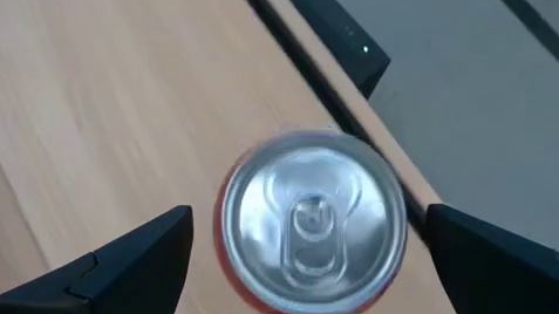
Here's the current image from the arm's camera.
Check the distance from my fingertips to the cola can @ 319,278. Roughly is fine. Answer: The cola can @ 319,278 is 2 centimetres away.
